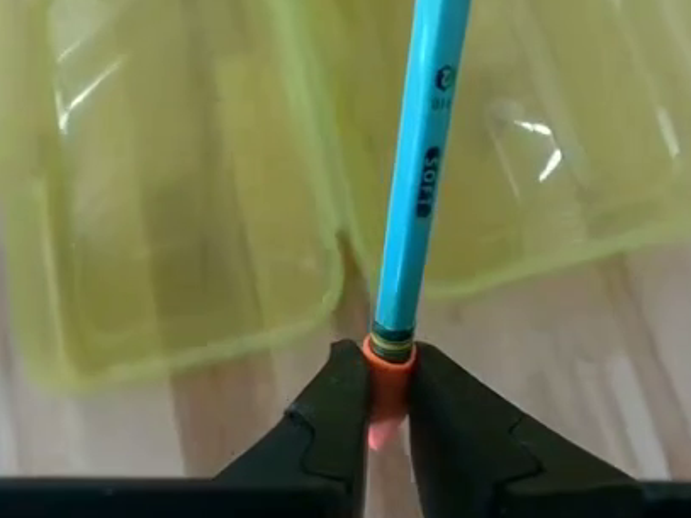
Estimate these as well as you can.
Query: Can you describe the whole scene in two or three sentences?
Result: Two black gripper fingers pinch the orange end of a blue pencil, which points up toward the top of the picture. Behind it, two see-through yellow containers sit side by side. They rest on a surface with a light wood-grain look.
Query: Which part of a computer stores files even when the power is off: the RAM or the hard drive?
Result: The hard drive
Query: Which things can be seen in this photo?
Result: A pencil, two yellow containers, gripper fingers, a wood-look surface
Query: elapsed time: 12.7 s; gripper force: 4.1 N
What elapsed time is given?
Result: 12.7 s
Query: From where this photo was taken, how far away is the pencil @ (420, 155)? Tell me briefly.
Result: The depth at the pencil @ (420, 155) is 0.08 metres.
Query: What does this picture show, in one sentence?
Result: A black gripper is holding a blue pencil by its orange eraser end, above two clear yellow containers on a wooden surface.
